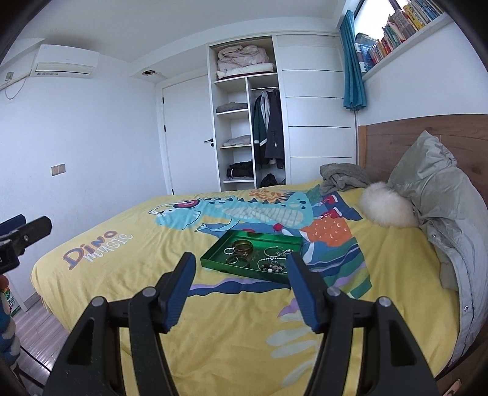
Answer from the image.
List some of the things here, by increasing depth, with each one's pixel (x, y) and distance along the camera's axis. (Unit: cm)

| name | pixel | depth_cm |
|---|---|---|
| green tray | [214, 258] | 62.7 |
| brown bracelet | [242, 246] | 68.0 |
| gray folded cloth | [342, 177] | 92.0 |
| teal curtain | [355, 98] | 112.7 |
| hanging dark coat | [274, 148] | 177.5 |
| gray folded cloth | [232, 106] | 179.4 |
| hanging dark coat | [259, 132] | 183.6 |

